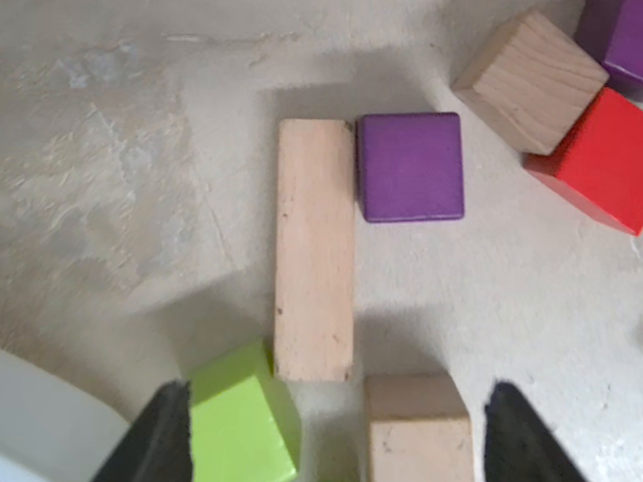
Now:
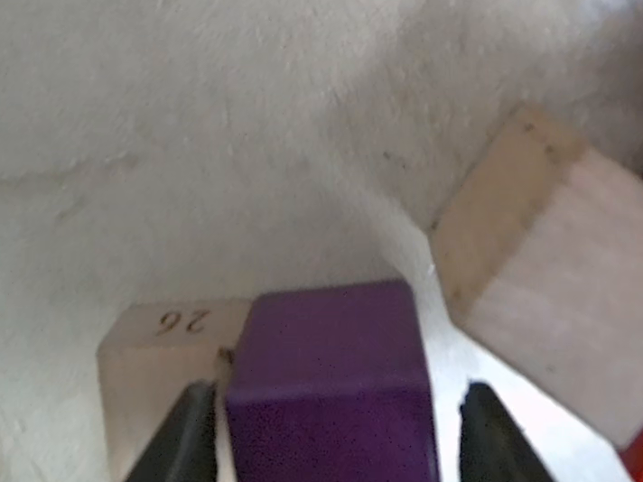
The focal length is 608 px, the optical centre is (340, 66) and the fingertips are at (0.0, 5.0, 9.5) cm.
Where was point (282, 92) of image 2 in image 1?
[379, 7]
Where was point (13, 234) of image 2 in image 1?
[223, 72]
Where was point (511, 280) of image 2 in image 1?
[498, 65]
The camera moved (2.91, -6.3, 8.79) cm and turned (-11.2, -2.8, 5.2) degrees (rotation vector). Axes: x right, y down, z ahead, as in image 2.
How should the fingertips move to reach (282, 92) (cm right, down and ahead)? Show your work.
In image 1: (379, 7)
Lens distortion: small
Corrected for the turn = (379, 7) rotated by (11.2, 2.8, -5.2) degrees = (400, -122)
Shift in y = -122 - 92 = -214 px
Pixels from centre = -122 - 66 = -188 px
Depth = (focal length × move down - pixels from centre × move ahead) / shift = (608 × (-6.3) - (-188) × 8.79) / (-214) = (-3830.4 - (-1652.52)) / (-214) = -2177.88 / (-214) = 10.2 cm
Right of the camera = (x - centre x) × depth / focal length = (282 - 340) × 10.2 / 608 = -1.0 cm
Down from the camera = (y - centre y) × depth / focal length = (92 - 66) × 10.2 / 608 = 0.4 cm
From the fingertips = (right, down, depth) - fingertips = (-1.0, 0.4, 10.2) - (0.0, 5.0, 9.5) = (-1.0, -4.6, 0.7) cm
Between the fingers? no
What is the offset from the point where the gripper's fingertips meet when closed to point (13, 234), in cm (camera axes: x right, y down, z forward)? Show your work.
In image 1: (223, 72)
Lens distortion: small
Corrected for the turn = (223, 72) rotated by (11.2, 2.8, -5.2) degrees = (248, -38)
Shift in y = -38 - 234 = -272 px
Pixels from centre = -38 - 66 = -104 px
Depth = (focal length × move down - pixels from centre × move ahead) / shift = (608 × (-6.3) - (-104) × 8.79) / (-272) = (-3830.4 - (-914.16)) / (-272) = -2916.24 / (-272) = 10.7 cm
Right of the camera ≈ -5.7 cm
Down from the camera ≈ 2.8 cm
From the fingertips = (right, down, depth) - fingertips = (-5.7, 2.8, 10.7) - (0.0, 5.0, 9.5) = (-5.7, -2.2, 1.2) cm
Between the fingers? no
